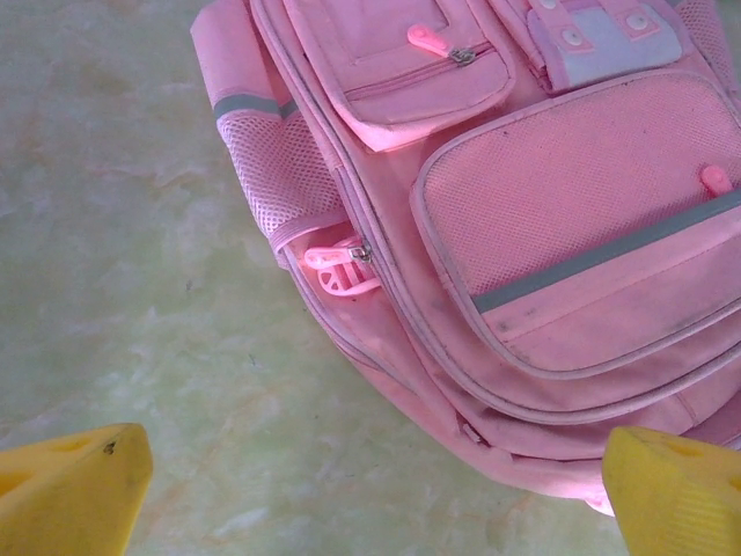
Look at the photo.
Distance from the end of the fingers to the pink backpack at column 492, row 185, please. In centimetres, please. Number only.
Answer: 17.6
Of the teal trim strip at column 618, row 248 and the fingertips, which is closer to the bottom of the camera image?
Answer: the fingertips
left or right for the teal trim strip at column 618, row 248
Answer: right
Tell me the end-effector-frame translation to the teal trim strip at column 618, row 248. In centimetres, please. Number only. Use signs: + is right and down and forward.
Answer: (12.5, 2.8, 14.6)
